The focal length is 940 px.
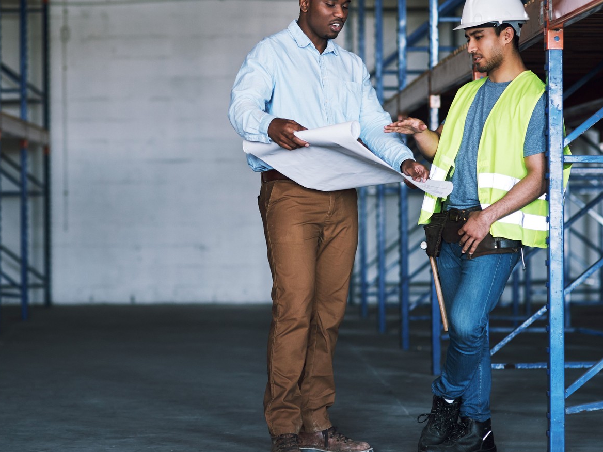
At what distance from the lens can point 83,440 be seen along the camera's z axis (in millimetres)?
4847

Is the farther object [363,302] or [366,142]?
[363,302]

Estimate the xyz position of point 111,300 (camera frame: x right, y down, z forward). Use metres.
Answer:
(-2.81, 1.09, 13.90)

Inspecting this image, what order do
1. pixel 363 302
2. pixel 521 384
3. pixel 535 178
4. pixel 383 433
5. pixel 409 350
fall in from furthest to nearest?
pixel 363 302
pixel 409 350
pixel 521 384
pixel 383 433
pixel 535 178

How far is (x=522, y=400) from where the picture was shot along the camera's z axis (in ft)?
19.8

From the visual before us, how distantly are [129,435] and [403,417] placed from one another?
1538 millimetres

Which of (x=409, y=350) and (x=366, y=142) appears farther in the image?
(x=409, y=350)

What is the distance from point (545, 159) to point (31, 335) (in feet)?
24.2

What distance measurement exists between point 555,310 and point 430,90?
347 centimetres

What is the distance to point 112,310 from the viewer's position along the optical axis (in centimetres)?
1305

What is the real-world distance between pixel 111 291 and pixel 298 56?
402 inches

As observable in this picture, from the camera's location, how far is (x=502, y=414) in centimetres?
554

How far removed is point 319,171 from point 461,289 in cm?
79

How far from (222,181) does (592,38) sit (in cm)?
961

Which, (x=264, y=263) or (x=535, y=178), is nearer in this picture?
(x=535, y=178)

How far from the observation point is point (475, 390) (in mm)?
4231

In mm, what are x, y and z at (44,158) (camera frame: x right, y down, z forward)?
(-3810, -996, 13812)

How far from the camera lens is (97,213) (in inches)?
547

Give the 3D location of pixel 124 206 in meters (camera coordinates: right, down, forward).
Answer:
(-2.63, -0.29, 13.92)

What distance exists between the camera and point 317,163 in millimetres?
4016

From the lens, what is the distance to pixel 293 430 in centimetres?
418

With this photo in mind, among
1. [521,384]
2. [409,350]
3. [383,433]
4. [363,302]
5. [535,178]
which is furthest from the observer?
[363,302]

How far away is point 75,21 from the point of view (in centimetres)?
1393
